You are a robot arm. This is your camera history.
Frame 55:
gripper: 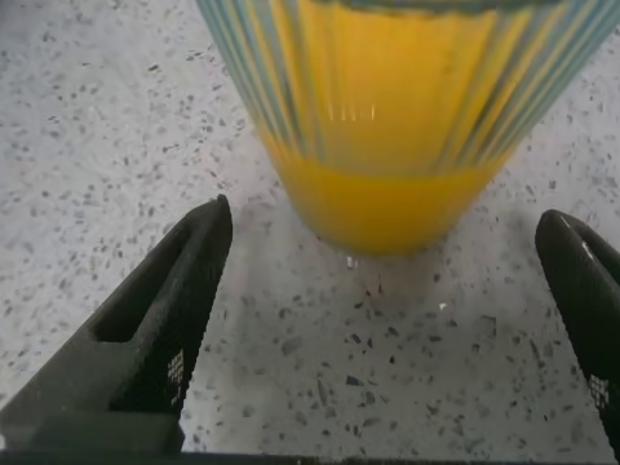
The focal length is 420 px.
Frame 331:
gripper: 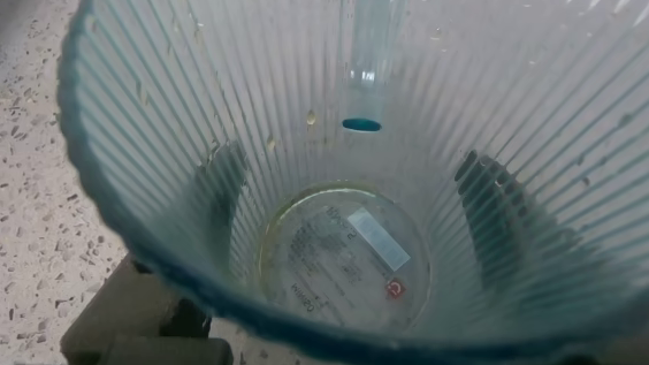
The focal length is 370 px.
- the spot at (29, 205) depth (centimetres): 14.7
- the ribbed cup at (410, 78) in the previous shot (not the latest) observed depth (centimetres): 5.8
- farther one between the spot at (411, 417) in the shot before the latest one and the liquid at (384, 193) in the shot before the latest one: spot at (411, 417) in the shot before the latest one
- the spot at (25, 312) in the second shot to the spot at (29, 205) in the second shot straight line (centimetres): 4.4
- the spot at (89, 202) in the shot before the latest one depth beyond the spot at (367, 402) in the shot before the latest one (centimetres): 3.5
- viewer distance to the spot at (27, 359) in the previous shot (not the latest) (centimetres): 14.3
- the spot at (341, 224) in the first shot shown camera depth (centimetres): 12.2
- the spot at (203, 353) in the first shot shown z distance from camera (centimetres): 13.9
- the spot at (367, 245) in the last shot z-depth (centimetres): 14.3
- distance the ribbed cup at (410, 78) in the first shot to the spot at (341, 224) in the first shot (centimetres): 6.7
